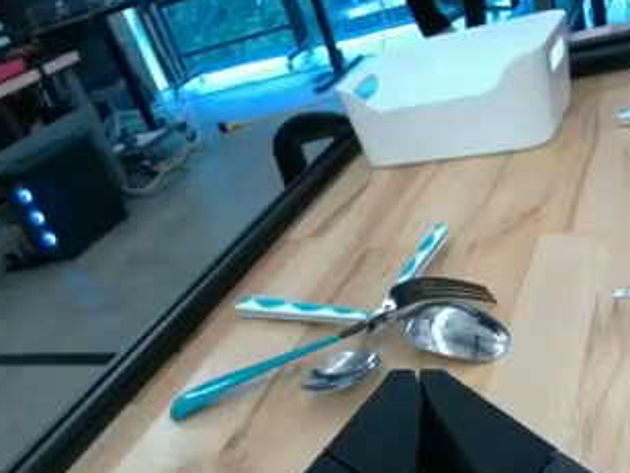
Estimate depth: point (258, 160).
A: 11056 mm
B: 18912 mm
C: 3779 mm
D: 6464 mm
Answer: C
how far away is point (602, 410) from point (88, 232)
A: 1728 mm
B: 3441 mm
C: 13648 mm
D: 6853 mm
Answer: B
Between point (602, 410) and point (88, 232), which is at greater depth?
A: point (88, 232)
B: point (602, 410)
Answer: A
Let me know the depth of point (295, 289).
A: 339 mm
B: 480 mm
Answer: B
